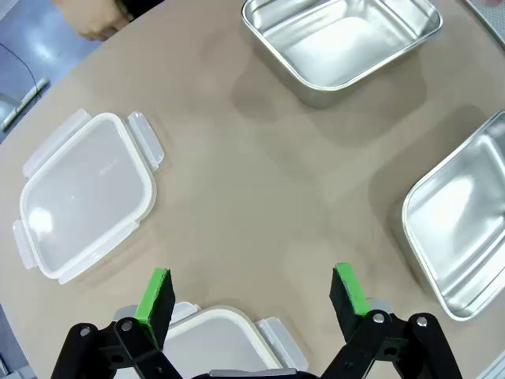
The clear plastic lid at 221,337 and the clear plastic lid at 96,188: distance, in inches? 7.7 inches
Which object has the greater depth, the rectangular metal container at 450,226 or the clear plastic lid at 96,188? the clear plastic lid
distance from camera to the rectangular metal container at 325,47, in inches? 10.5 inches
